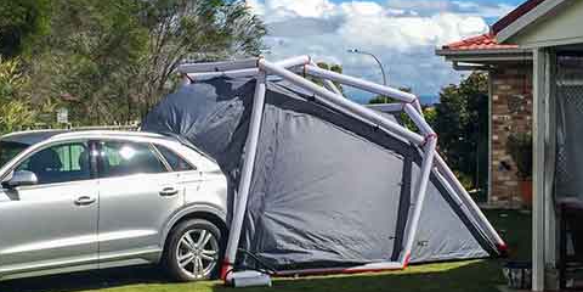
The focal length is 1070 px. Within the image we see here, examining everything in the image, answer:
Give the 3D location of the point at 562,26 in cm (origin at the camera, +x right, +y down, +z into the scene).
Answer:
(240, -106, 941)

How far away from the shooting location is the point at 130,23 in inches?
1505

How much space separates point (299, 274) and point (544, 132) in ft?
9.92

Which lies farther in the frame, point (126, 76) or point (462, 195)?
point (126, 76)

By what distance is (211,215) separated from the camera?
10948mm

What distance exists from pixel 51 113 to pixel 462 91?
9.21 m

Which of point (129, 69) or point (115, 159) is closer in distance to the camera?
point (115, 159)

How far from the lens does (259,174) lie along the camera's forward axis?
11282mm

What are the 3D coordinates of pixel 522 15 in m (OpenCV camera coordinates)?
(2.10, -1.18, 9.66)

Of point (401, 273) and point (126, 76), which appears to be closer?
point (401, 273)

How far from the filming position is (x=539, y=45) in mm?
9757

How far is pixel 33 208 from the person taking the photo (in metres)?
9.83

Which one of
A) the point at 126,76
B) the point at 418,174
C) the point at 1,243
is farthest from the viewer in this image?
the point at 126,76

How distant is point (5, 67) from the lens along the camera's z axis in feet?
46.8

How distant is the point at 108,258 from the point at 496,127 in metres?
9.74

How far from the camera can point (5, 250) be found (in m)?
9.75

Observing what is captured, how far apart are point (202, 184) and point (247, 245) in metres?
0.82

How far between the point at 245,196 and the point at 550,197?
3.09 metres

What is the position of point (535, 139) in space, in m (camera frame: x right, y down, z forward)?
(2.25, -0.06, 9.86)

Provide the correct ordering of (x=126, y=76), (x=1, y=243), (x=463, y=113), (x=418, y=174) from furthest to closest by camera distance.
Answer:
1. (x=126, y=76)
2. (x=463, y=113)
3. (x=418, y=174)
4. (x=1, y=243)

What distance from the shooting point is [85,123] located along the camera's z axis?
34.8m

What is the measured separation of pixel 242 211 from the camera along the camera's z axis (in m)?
11.0

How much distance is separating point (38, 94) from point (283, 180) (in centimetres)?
1646
